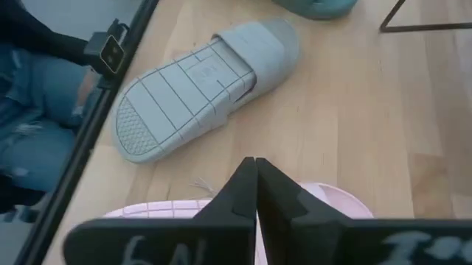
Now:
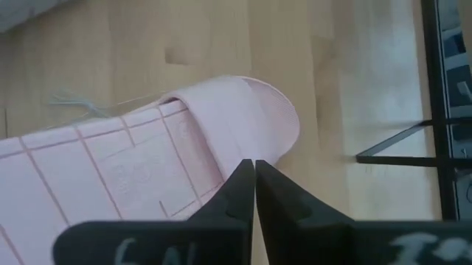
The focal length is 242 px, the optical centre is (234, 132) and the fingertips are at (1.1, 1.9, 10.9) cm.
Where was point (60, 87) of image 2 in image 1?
[198, 176]
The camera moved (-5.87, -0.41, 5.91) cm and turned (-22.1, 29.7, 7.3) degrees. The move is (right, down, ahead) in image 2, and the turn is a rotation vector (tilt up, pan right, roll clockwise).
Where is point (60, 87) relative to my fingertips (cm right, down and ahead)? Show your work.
Match in image 1: (198, 176)
Lens distortion: small, but the point shifts too little to triangulate reliably
Depth ~ 19.3 cm
Right of the camera ~ -14.1 cm
Down from the camera ~ -3.6 cm
Offset = (right, down, depth) - fingertips = (-14.1, -3.6, 19.3) - (1.1, 1.9, 10.9) = (-15.2, -5.5, 8.4) cm
Between the fingers? no
